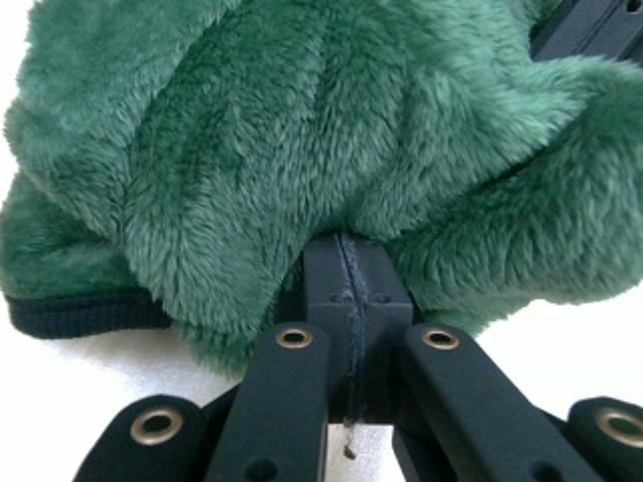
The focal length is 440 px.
Question: point 143,217 or point 185,406 nearer to camera
Answer: point 185,406

Question: I want to know how far point 133,53 is from the camera. Roughly is fine. Don't use digits.
Answer: ten centimetres

Question: How far apart, point to point, are point 390,380 and point 185,406? Roughly is fine. Don't use digits.
Answer: four centimetres

